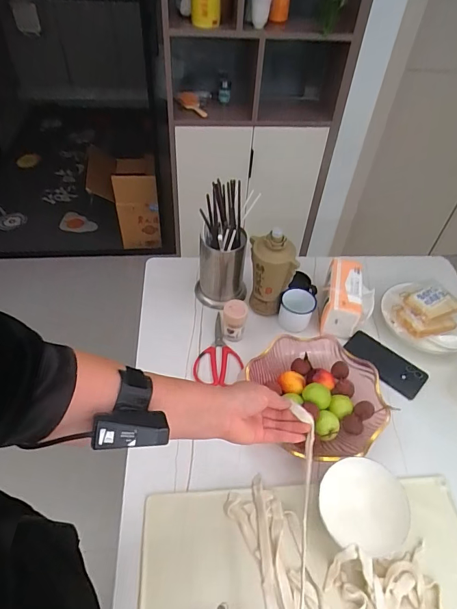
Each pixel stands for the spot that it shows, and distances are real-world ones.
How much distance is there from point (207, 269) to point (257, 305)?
0.529 ft

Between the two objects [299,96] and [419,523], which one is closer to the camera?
[419,523]

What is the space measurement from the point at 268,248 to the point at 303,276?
6.15 inches

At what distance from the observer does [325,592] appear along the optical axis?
552 mm

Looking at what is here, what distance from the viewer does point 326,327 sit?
0.829 m

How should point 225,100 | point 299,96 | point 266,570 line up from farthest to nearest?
point 299,96
point 225,100
point 266,570

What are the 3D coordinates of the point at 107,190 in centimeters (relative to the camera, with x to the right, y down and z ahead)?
(-49.3, -46.3, 162.6)

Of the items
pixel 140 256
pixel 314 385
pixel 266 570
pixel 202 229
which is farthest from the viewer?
pixel 140 256

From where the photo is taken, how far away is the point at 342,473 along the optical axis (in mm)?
598

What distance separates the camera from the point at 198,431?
0.462 metres

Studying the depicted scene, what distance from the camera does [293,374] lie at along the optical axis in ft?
2.361

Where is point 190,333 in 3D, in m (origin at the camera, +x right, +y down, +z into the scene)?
(-0.089, 0.068, 0.936)

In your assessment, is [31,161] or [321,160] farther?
[31,161]

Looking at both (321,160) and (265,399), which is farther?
(321,160)

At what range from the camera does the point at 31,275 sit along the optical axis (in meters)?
1.839

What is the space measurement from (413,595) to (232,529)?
0.263m

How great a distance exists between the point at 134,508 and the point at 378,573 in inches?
14.01

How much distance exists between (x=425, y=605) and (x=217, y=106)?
1.216 m

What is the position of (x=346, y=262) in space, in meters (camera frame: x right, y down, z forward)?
(0.252, -0.090, 0.856)

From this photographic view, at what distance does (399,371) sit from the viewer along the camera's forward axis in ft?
2.570

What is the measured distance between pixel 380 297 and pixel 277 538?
0.518m

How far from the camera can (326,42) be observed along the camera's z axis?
3.689 ft

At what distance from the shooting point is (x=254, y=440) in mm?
515
